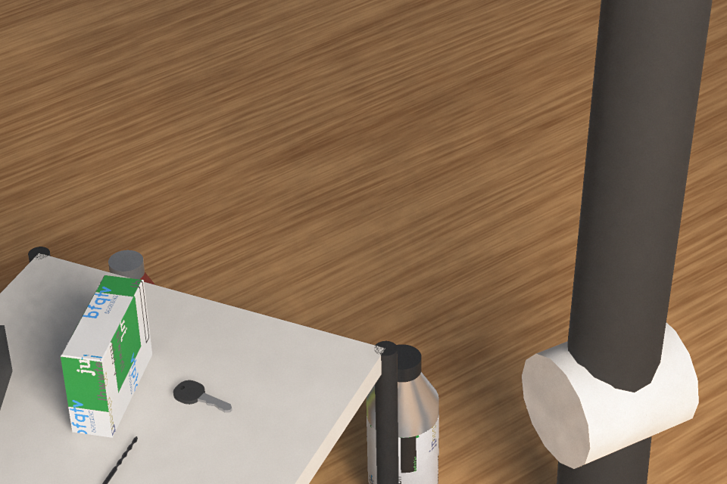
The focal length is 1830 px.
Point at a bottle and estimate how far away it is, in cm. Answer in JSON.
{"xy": [410, 423], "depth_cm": 141.7}
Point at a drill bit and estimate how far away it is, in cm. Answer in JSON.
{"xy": [120, 462], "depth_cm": 122.2}
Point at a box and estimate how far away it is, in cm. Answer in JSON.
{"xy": [107, 356], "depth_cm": 121.2}
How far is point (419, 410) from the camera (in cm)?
141.9
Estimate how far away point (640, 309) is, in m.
1.23
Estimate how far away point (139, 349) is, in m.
1.28
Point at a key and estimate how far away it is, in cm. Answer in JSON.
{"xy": [197, 395], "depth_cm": 127.3}
